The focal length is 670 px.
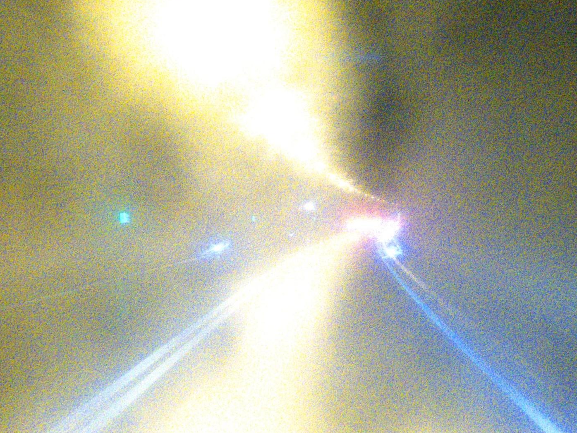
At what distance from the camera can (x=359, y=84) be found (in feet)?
60.2

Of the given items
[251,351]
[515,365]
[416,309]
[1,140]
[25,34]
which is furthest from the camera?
[1,140]

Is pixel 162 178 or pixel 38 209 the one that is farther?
pixel 162 178

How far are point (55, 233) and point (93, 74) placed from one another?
3.84 meters

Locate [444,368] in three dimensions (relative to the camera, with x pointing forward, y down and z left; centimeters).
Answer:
(689, 151, -163)

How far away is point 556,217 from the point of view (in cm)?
1002

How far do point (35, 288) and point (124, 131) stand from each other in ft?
29.8

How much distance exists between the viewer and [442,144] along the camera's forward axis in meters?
20.9

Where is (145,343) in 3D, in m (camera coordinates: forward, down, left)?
(7.71, 1.38, 1.61)

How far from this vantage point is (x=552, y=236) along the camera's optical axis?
10073 mm

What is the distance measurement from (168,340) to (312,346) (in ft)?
5.60

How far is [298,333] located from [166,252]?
1760 centimetres

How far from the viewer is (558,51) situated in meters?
9.36

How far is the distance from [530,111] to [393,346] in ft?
17.2

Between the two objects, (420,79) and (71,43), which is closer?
(71,43)

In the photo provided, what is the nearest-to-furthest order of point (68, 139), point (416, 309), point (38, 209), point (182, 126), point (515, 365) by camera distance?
1. point (515, 365)
2. point (416, 309)
3. point (38, 209)
4. point (68, 139)
5. point (182, 126)

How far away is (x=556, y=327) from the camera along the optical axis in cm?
865

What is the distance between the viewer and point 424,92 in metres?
18.8

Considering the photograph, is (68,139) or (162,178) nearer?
(68,139)

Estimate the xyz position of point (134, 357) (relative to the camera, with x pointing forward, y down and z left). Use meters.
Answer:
(6.86, 1.35, 1.55)

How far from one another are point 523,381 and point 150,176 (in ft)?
63.8

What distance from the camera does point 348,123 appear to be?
25852mm

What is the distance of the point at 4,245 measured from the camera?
14.5m
